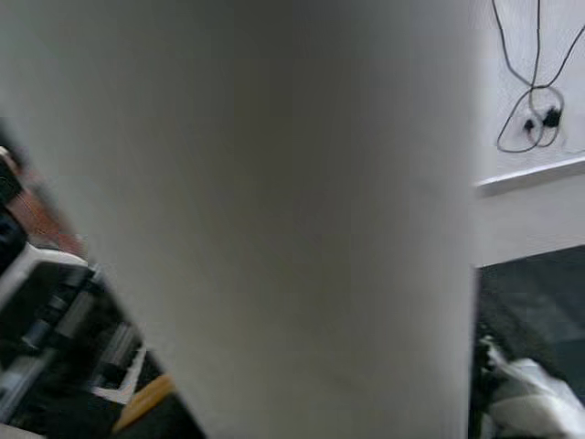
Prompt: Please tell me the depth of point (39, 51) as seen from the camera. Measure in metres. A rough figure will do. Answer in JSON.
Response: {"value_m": 0.04}

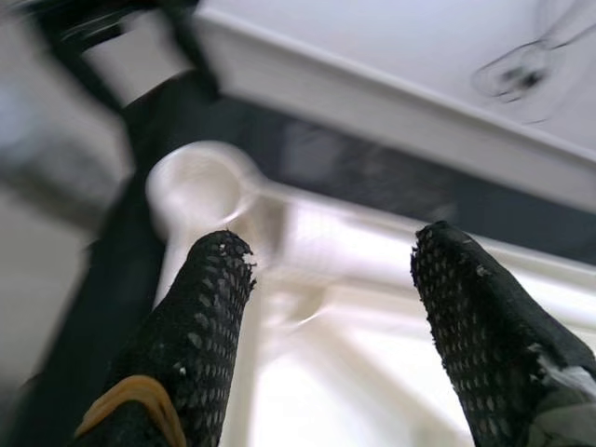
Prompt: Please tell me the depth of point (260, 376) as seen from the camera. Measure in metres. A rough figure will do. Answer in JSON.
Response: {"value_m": 0.20}

